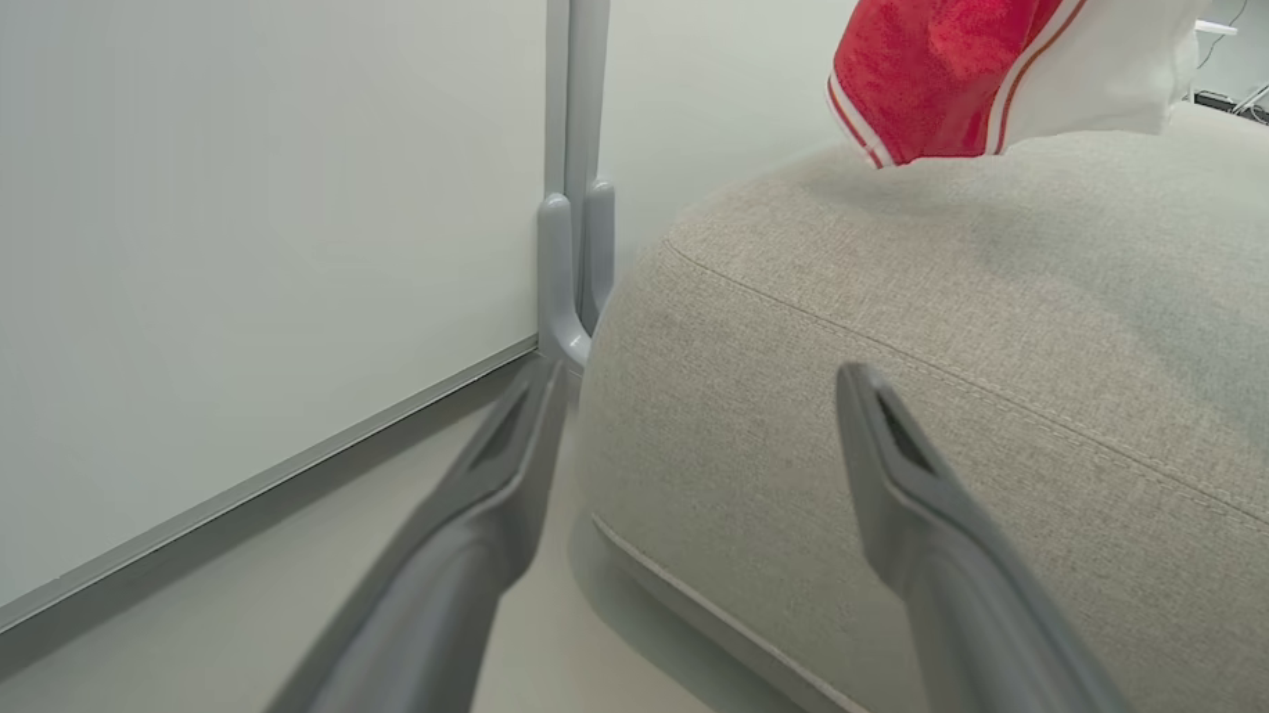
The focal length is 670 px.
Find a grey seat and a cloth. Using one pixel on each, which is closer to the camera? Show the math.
Grey seat: at (1207, 377), depth ≈ 31.0 cm
Cloth: at (1016, 40), depth ≈ 35.1 cm
Comparison: 31.0 < 35.1
Closer: grey seat
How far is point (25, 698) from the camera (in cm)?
42.9
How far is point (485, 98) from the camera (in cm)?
56.6
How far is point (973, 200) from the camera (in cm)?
43.9
